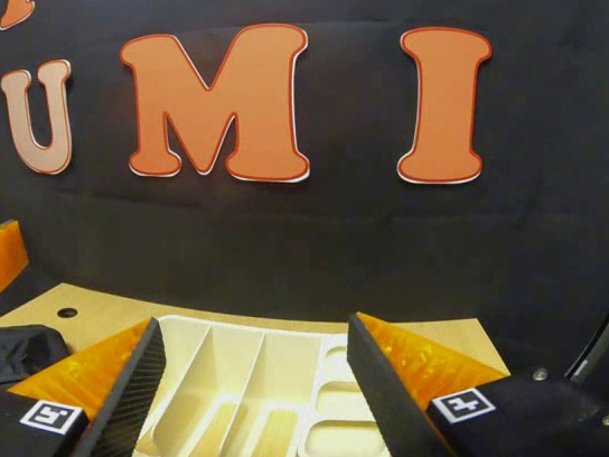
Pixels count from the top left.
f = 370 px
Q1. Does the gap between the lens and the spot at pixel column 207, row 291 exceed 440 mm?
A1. Yep

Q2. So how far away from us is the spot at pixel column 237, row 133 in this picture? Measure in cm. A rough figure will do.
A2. 55 cm

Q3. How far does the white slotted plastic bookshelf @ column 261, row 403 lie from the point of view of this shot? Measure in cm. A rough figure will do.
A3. 50 cm

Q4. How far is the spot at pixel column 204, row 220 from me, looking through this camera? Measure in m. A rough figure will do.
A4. 0.64 m

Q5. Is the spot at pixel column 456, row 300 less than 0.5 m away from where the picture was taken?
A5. Nope

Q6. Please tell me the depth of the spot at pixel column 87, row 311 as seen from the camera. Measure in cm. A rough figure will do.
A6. 71 cm

